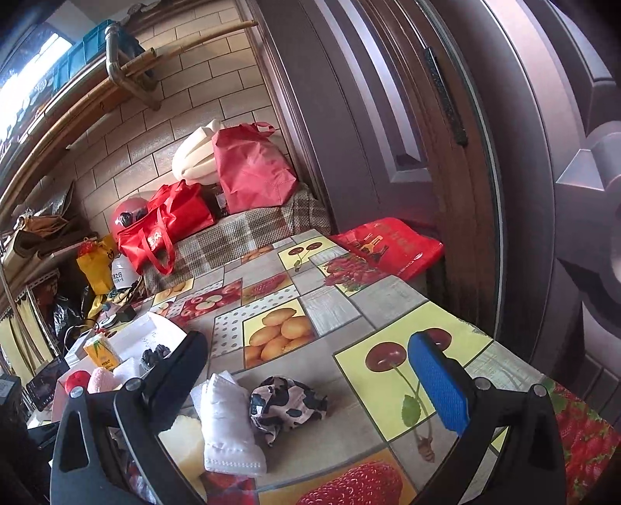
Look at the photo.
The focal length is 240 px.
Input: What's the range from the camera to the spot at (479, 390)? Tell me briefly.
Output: It's about 6 cm away.
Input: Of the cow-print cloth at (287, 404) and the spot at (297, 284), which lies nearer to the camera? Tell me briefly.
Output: Closer: the cow-print cloth at (287, 404)
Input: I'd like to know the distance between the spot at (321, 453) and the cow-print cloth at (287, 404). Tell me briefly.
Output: 5 cm
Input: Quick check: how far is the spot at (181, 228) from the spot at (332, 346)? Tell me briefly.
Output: Around 72 cm.
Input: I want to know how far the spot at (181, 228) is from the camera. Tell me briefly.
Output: About 75 cm.
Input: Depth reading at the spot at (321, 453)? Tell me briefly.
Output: The depth is 14 cm.
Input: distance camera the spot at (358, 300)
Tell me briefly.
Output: 31 cm.
